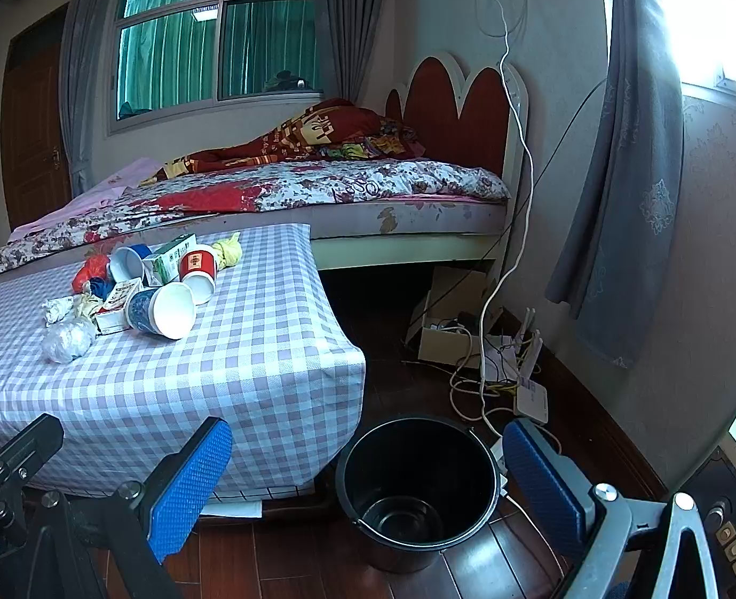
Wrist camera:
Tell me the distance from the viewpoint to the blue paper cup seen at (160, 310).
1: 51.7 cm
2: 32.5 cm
2: 32.5 cm

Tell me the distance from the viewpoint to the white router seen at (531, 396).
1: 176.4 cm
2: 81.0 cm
2: 81.0 cm

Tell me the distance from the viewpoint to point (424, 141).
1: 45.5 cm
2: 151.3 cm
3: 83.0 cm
2: 151.3 cm

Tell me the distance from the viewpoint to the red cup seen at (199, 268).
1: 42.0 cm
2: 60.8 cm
1: 42.0 cm

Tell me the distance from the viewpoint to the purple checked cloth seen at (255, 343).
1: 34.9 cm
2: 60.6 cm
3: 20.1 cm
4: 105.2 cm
1: 34.9 cm

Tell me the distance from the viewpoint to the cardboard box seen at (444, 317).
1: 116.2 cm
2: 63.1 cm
1: 116.2 cm

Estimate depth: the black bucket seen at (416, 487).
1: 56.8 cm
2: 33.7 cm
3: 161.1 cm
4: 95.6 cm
1: 56.8 cm

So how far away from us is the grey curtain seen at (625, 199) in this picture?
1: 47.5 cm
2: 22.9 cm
1: 47.5 cm

